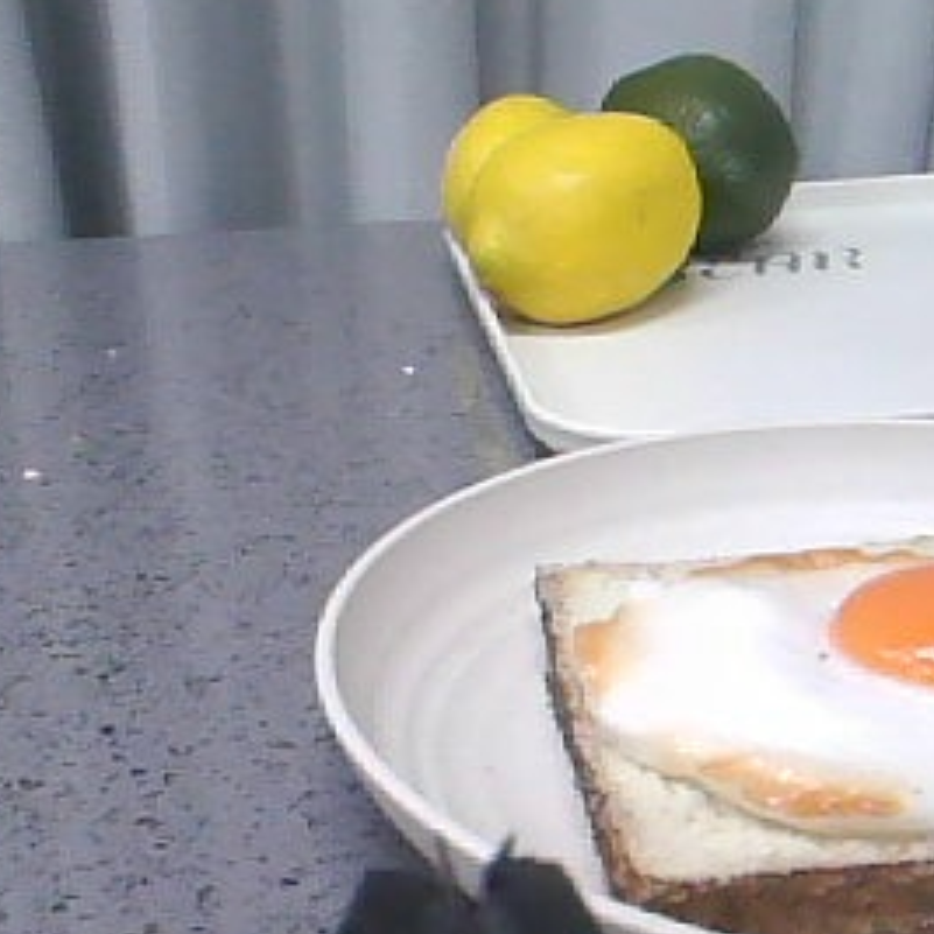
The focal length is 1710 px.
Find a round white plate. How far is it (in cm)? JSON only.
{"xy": [432, 652], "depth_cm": 31.8}
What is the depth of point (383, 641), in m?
0.309
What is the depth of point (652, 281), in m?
0.537
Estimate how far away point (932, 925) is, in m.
0.243
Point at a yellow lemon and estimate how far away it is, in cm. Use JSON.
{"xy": [585, 201], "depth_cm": 51.4}
